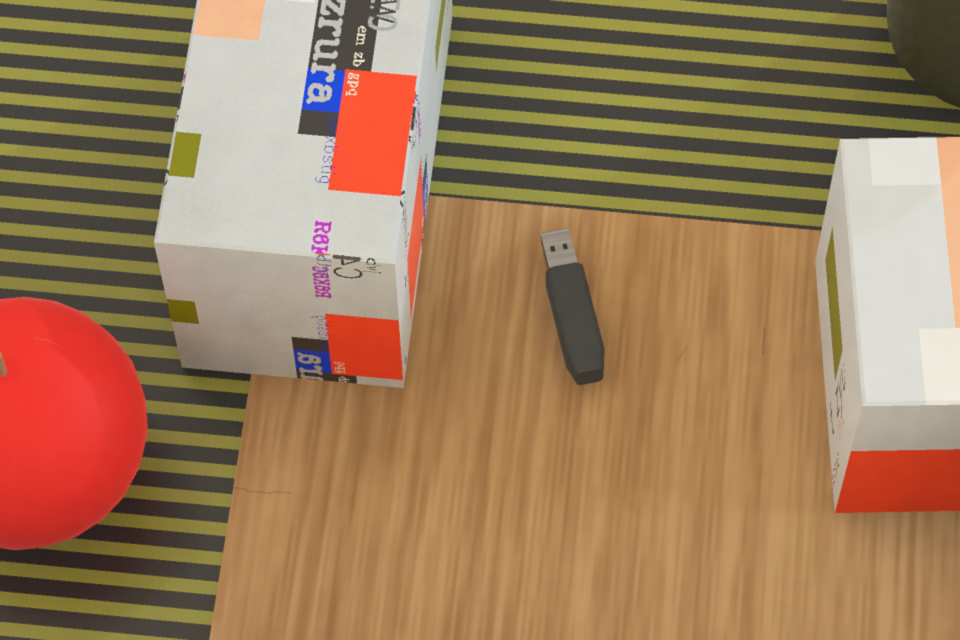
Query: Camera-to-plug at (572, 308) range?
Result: 31.2 inches
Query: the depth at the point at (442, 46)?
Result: 32.3 inches
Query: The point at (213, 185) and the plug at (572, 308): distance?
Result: 4.4 inches
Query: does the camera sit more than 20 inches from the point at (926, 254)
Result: yes
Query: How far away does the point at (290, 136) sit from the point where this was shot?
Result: 29.3 inches
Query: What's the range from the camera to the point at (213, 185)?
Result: 29.1 inches
